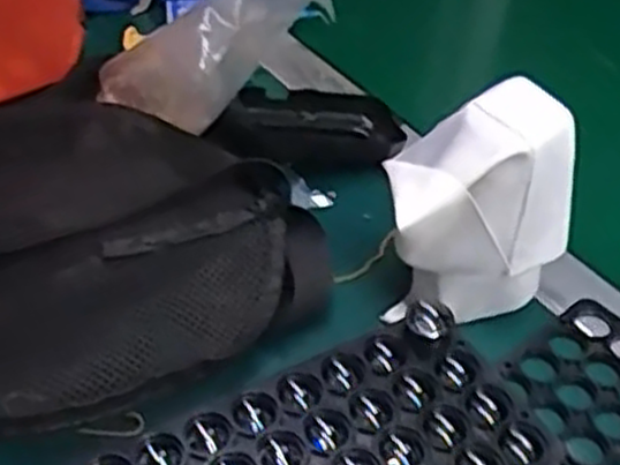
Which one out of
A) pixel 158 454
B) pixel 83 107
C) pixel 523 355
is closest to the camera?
pixel 158 454

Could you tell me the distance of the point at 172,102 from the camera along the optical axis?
1.949 feet

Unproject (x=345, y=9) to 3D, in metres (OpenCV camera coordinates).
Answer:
(0.031, -0.204, 0.845)

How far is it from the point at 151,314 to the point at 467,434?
176 millimetres

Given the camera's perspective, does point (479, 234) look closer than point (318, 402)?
No

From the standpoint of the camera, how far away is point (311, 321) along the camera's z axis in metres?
0.484

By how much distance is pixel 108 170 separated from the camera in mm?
527

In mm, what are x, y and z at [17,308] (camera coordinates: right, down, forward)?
(-158, 41, 467)

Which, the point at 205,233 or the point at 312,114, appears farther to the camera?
the point at 312,114

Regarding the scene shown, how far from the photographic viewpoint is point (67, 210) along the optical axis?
50.5 cm

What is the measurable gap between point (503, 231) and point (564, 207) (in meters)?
0.041

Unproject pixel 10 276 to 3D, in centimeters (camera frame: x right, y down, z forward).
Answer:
(-16.5, 2.4, 47.9)

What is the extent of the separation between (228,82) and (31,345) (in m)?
0.227

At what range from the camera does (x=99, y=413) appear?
0.415 meters

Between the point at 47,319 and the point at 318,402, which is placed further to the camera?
the point at 47,319

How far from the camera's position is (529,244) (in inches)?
18.29

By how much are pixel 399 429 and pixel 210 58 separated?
9.01 inches

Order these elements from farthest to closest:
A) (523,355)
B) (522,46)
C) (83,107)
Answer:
1. (522,46)
2. (83,107)
3. (523,355)

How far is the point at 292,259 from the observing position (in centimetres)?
49.7

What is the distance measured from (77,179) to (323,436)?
234 mm

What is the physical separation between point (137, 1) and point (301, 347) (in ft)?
1.202

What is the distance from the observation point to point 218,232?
1.617ft

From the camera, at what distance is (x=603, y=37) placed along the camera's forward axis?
938mm
